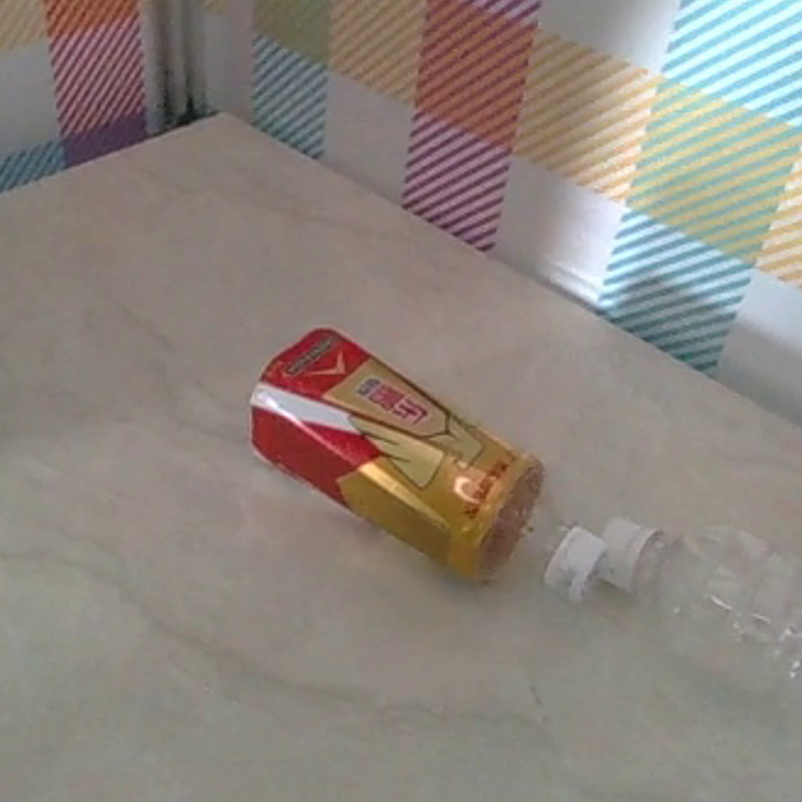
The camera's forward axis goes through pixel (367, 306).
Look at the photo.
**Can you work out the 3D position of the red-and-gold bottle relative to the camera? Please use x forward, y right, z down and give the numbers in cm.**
[44.3, 1.1, 6.8]

